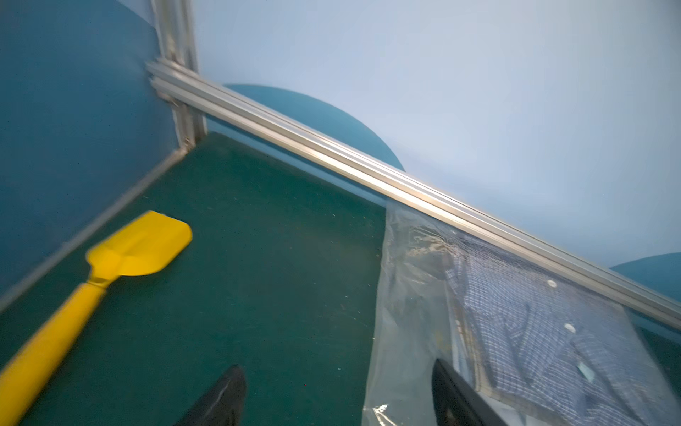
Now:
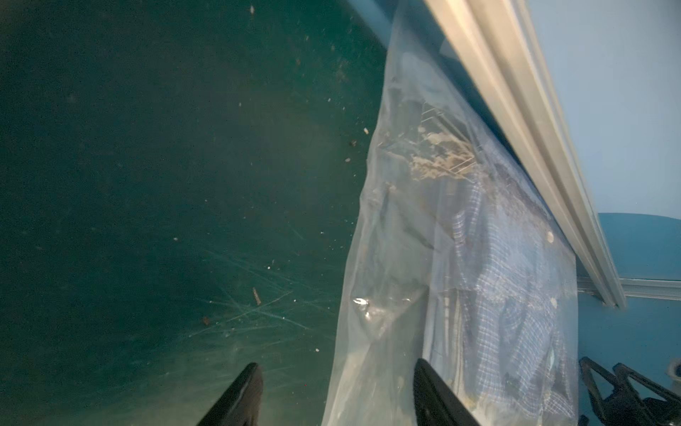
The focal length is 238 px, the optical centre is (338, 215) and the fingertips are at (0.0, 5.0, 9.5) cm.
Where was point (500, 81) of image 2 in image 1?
[435, 208]
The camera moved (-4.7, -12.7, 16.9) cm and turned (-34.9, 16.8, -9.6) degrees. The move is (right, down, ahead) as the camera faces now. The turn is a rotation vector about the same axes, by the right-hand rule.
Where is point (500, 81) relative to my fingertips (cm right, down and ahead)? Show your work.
Match in image 1: (435, 208)
Lens distortion: small
Without the rotation = (435, 208) rotated by (34.9, -16.8, 9.6) degrees = (384, 61)
Shift in x = 384 - 500 = -116 px
Pixels from centre = 384 - 338 = 46 px
Depth = (focal length * move right - pixels from centre * move ahead) / shift = (238 * (-4.7) - 46 * 16.9) / (-116) = (-1118.6 - 777.4) / (-116) = -1896 / (-116) = 16.3 cm
Right of the camera ≈ 11.1 cm
Down from the camera ≈ -8.5 cm
Offset = (right, down, depth) - fingertips = (11.1, -8.5, 16.3) - (0.0, 5.0, 9.5) = (11.1, -13.5, 6.8) cm
Is that point where the fingertips would close? no
